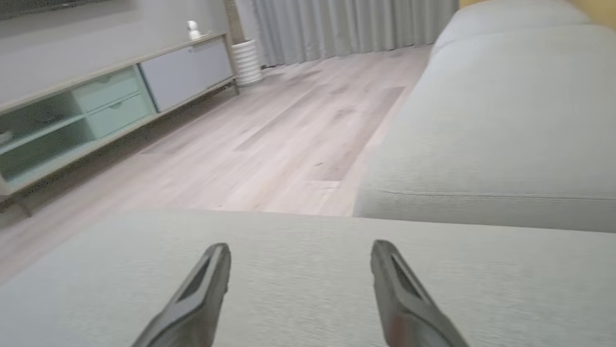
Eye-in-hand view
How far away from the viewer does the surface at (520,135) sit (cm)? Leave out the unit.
54.9
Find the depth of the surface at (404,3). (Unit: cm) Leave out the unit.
340.7
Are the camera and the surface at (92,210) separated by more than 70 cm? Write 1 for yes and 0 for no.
1
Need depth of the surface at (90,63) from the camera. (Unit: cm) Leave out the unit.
231.3
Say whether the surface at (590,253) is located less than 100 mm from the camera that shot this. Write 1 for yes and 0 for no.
0
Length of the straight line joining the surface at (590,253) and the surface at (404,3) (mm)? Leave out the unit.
3537
